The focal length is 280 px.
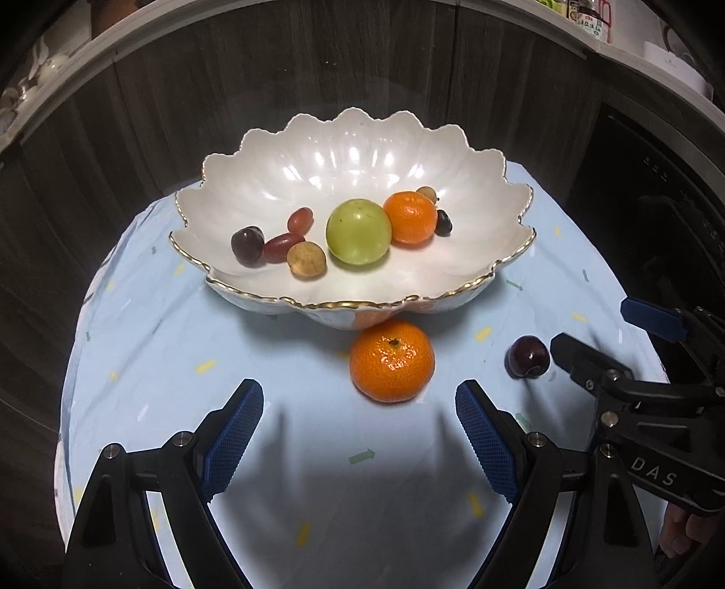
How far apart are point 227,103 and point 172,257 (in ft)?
1.05

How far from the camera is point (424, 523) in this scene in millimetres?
115

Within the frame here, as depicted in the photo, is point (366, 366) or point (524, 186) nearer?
point (366, 366)

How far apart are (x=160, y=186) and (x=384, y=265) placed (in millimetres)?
521

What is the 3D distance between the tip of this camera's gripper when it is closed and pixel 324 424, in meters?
0.04

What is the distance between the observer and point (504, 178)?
204 millimetres

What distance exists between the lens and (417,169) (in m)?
0.27

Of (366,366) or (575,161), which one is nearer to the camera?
(366,366)

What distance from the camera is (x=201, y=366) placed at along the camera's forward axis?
0.17 meters

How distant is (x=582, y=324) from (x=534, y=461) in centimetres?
18.0

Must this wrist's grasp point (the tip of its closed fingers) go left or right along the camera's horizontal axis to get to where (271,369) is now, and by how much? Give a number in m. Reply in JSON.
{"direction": "left", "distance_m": 0.056}

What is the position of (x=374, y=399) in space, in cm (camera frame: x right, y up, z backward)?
(0.9, -5.1, -15.1)

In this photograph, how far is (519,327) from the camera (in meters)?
0.18

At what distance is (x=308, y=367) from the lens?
170 millimetres

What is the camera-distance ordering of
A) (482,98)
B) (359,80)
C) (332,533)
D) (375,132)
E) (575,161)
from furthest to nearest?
1. (575,161)
2. (482,98)
3. (359,80)
4. (375,132)
5. (332,533)

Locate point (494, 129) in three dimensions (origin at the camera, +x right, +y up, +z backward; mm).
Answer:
(288, 381, -452)

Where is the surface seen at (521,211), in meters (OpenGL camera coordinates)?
(0.121, 0.072, -0.174)

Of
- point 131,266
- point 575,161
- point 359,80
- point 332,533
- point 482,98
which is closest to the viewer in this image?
point 332,533

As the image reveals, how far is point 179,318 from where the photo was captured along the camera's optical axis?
7.40 inches

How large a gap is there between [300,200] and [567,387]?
0.957ft

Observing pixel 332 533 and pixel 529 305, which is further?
pixel 529 305

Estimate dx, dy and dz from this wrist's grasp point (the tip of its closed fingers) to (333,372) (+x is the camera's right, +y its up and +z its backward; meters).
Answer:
(-0.016, -0.005, -0.038)

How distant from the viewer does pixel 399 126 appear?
269 mm

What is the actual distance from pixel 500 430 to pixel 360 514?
0.09 metres

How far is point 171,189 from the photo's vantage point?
437mm

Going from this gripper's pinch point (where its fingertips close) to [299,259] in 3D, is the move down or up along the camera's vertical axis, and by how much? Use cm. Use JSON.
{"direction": "up", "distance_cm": 6.9}

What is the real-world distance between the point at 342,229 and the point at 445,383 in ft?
0.40
